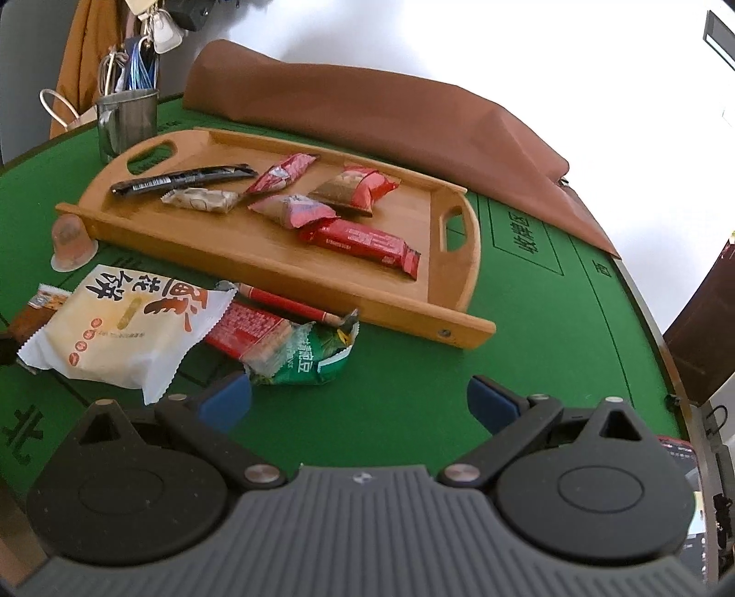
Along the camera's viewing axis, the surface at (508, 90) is 76.1 cm out.
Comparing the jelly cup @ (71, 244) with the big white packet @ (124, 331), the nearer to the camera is the big white packet.
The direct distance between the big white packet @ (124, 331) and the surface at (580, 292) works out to 41.6 cm.
